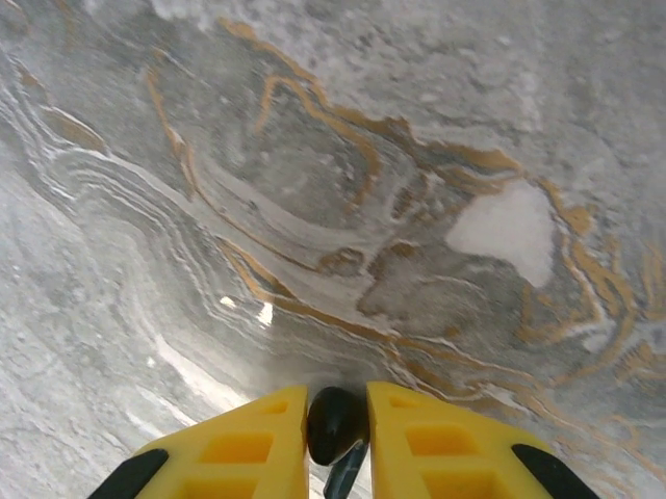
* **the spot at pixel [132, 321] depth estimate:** 10.0cm
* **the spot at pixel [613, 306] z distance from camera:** 7.9cm
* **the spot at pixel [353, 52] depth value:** 7.5cm
